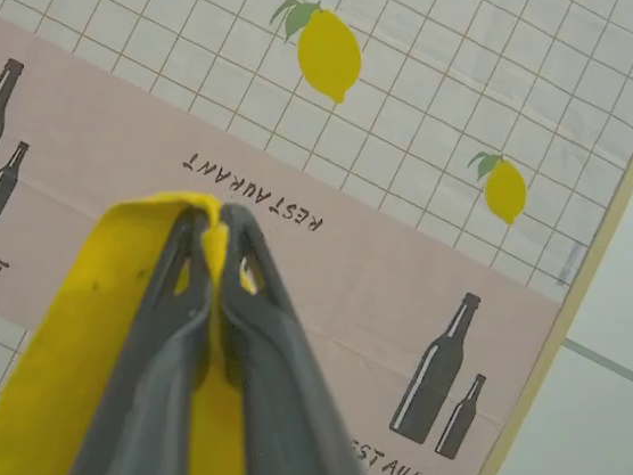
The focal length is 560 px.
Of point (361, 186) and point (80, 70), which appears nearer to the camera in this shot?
point (80, 70)

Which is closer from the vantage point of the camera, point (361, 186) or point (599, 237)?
point (361, 186)

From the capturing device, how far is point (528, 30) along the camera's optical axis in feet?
2.279

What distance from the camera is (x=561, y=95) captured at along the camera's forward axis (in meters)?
0.709

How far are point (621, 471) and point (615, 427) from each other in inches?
2.66

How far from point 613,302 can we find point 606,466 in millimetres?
249

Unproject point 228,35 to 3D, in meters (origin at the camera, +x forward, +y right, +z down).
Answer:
(0.611, -0.099, -0.230)

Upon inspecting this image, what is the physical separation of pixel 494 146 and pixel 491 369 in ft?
0.847

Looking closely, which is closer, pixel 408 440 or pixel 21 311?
pixel 21 311

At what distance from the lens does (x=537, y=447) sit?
0.938 meters

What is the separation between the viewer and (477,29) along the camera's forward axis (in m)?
0.680

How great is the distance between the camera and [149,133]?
1.959ft

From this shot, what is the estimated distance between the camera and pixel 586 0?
2.327 ft

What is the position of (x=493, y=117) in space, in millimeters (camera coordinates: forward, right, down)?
(692, 200, -141)

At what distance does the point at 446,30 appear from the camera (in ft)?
2.203

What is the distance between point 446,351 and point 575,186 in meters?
0.245

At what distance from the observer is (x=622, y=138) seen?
0.730 meters

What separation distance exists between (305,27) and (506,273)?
367 millimetres

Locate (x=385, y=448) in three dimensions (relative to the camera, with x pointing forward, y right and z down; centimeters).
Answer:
(68.6, 7.3, 23.8)

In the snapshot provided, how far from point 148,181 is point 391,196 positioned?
0.278m

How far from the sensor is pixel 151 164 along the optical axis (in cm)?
60.1
